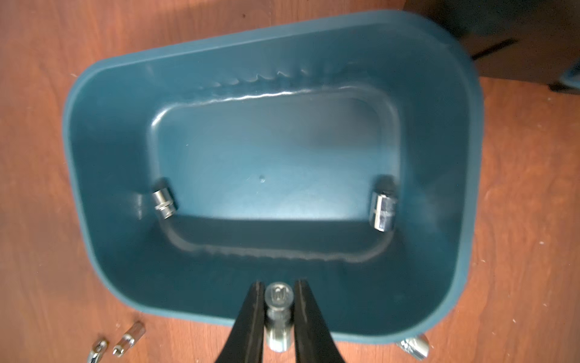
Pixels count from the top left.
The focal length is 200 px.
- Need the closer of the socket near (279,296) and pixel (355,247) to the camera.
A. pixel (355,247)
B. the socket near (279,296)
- B. the socket near (279,296)
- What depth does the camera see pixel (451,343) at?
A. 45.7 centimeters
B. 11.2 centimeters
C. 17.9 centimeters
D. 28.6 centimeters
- C. 17.9 centimeters
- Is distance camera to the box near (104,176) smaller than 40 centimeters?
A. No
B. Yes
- B. Yes
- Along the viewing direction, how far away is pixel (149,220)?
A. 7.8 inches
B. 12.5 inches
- A. 7.8 inches
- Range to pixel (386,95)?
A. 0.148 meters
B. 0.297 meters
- A. 0.148 meters
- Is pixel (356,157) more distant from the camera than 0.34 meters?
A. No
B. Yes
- A. No
